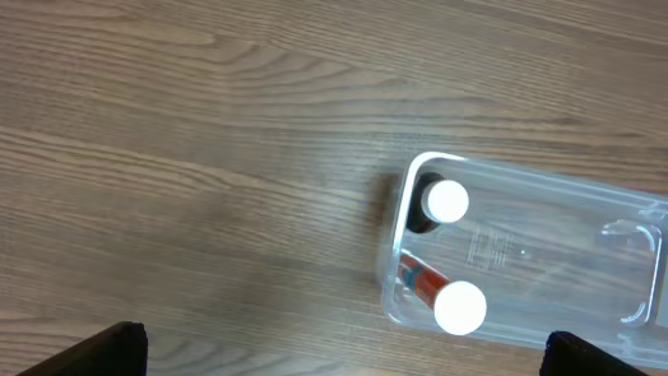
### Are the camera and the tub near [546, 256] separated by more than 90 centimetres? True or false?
false

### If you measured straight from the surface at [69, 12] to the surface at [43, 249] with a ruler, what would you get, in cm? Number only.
21.8

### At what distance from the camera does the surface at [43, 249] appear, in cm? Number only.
37.6

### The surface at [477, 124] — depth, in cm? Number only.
41.4

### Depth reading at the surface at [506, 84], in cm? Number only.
41.8

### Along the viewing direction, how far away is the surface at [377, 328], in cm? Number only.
39.7

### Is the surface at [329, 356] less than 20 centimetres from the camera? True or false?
false

